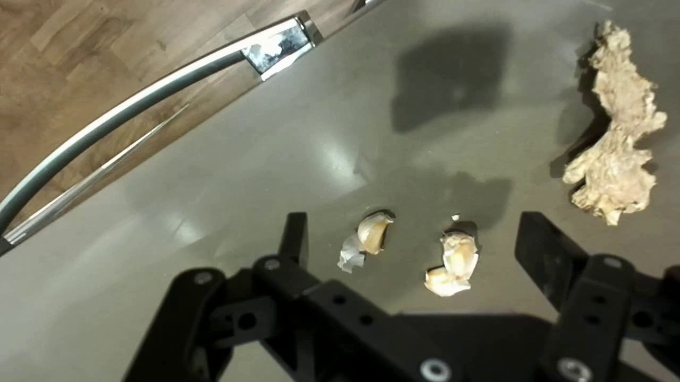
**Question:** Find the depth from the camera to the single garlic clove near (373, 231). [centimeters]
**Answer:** 25.9 centimeters

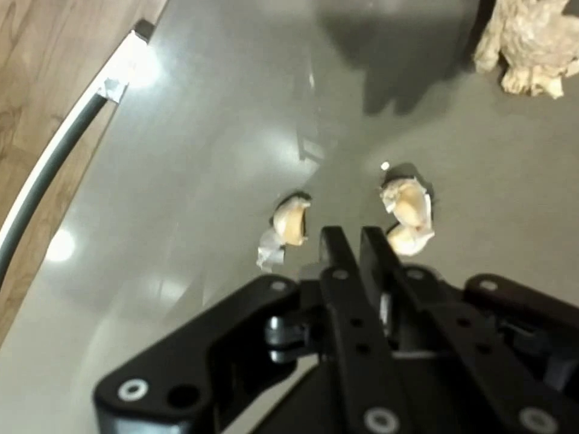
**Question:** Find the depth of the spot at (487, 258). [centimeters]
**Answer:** 29.8 centimeters

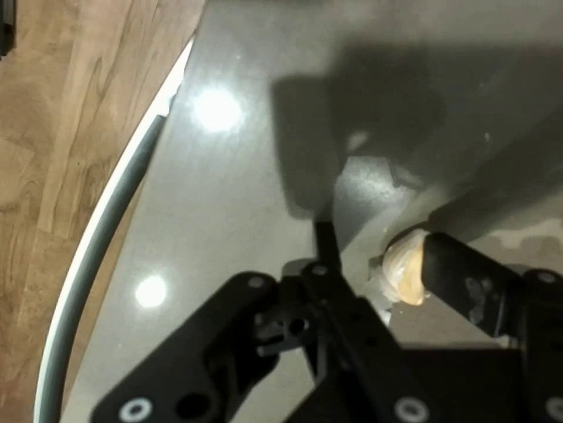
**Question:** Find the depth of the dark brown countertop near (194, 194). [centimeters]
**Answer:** 16.5 centimeters

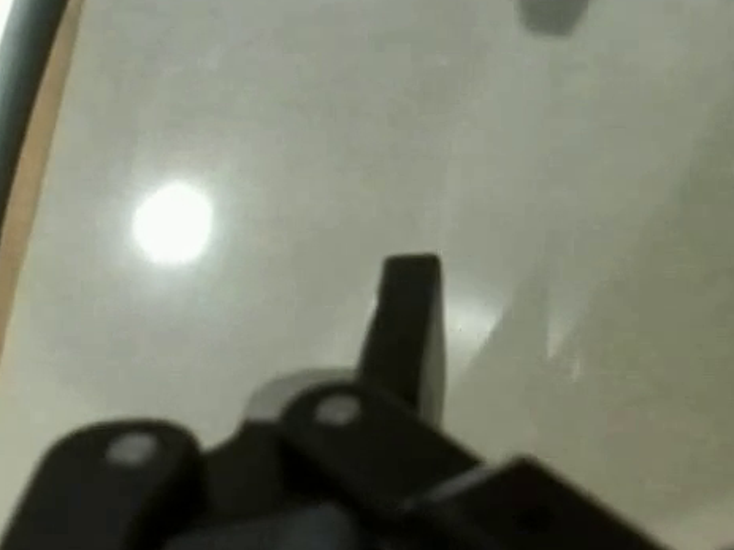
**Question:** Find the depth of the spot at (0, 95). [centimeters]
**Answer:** 35.6 centimeters

